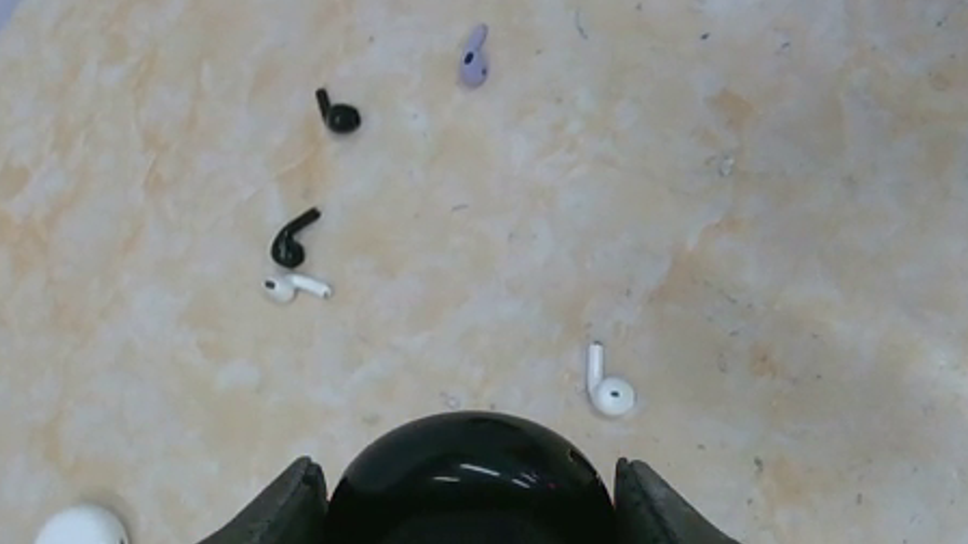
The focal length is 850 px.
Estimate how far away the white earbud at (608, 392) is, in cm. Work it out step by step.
Physical size ~ 2.6 cm
Edges: (588, 364), (624, 413)
Size in pixels = sqrt((624 - 588)**2 + (413 - 364)**2) = 61 px
Depth = focal length * physical size / size in pixels = 850 * 2.6 / 61 = 36.2 cm
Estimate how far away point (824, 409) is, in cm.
32.4
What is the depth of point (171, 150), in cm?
45.4
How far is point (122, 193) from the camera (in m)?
0.46
